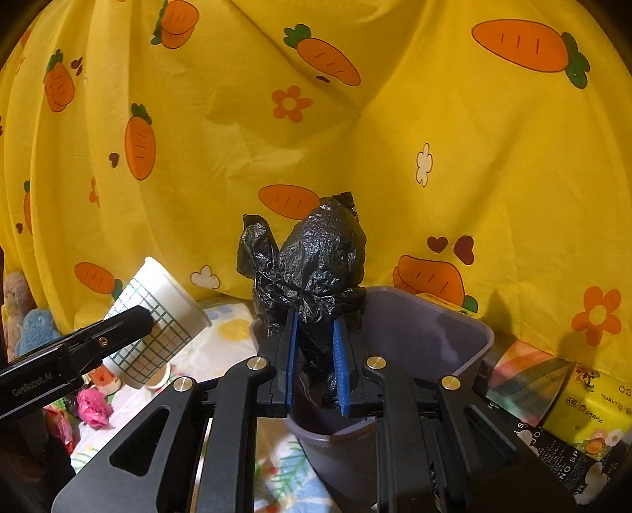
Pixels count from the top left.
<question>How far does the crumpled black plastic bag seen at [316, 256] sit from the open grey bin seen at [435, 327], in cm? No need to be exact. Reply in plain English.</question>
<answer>The 3D distance between the open grey bin seen at [435, 327] and the crumpled black plastic bag seen at [316, 256] comes to 25 cm.</answer>
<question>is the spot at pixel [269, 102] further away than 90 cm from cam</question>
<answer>nope</answer>
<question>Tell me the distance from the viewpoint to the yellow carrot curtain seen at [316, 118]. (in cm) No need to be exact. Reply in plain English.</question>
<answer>The yellow carrot curtain seen at [316, 118] has a depth from the camera of 45 cm.</answer>
